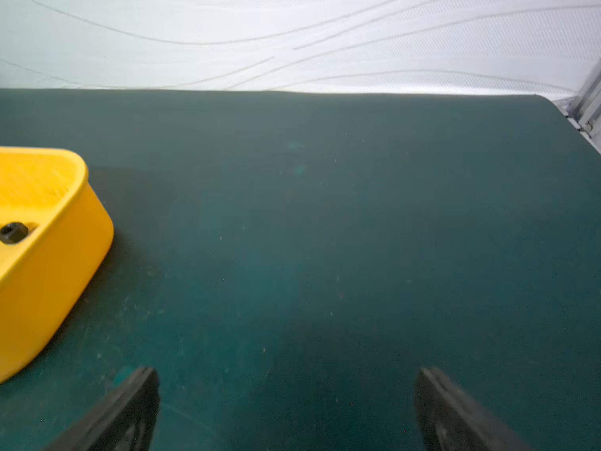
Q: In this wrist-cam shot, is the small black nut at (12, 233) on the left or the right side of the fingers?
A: left
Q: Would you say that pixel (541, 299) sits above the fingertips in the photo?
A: yes
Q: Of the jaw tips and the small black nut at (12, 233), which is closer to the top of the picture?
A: the small black nut at (12, 233)
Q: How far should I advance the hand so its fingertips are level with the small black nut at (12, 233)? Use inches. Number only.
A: 5.9
